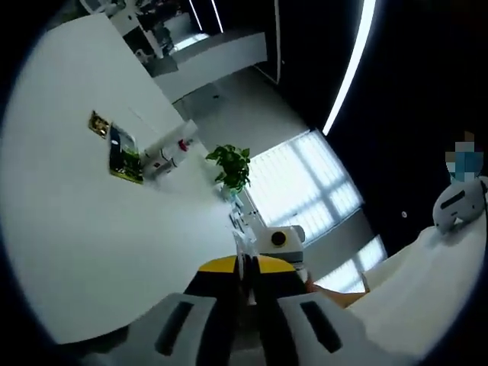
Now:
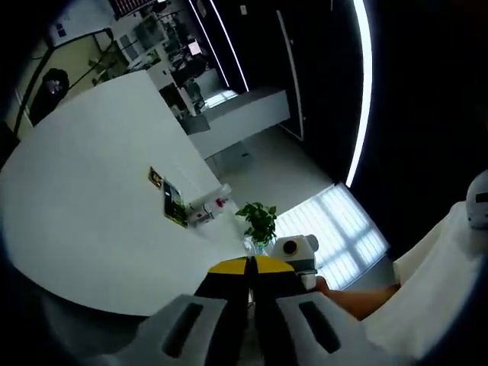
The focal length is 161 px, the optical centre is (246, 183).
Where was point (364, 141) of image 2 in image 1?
[348, 91]
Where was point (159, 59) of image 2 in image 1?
[125, 5]
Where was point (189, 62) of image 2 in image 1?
[159, 7]
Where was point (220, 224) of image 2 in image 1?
[185, 172]
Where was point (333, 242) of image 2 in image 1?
[308, 190]
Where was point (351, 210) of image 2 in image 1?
[326, 158]
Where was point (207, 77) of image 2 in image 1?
[179, 21]
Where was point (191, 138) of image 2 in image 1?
[156, 80]
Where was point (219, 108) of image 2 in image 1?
[189, 50]
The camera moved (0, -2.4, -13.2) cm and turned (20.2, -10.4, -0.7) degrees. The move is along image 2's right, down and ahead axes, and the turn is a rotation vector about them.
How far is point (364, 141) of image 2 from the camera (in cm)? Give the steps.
In image 1: (348, 91)
Lens distortion: too large to triangulate
Depth ~ 163.9 cm
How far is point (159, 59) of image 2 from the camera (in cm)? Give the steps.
In image 1: (125, 5)
Lens distortion: too large to triangulate
Depth ~ 146.4 cm
